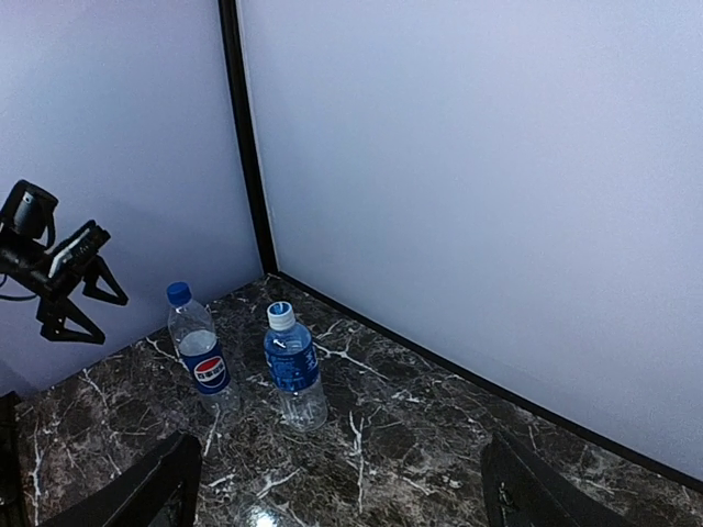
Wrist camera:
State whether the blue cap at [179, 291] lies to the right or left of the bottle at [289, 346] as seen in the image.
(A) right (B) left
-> (B) left
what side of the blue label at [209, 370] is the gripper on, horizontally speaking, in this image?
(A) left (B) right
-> (B) right
